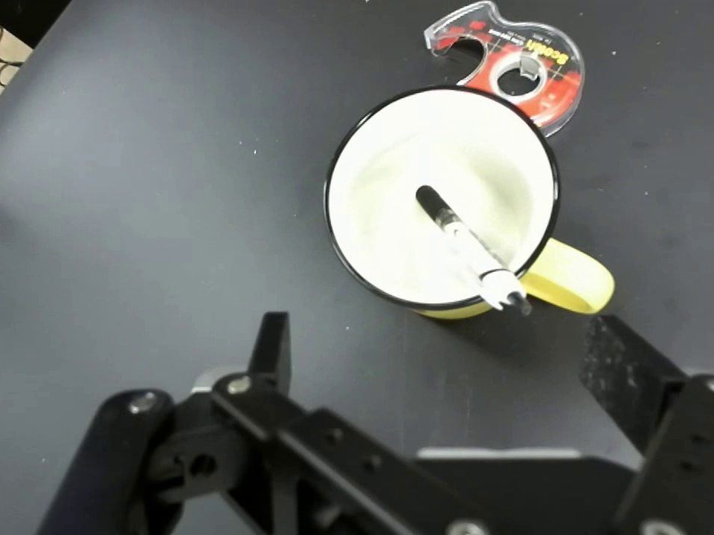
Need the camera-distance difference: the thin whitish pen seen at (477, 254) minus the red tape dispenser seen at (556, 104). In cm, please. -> about -7.8 cm
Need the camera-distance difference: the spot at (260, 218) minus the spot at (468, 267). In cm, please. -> about 12.7 cm
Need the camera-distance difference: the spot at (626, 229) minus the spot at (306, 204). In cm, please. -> about -4.5 cm
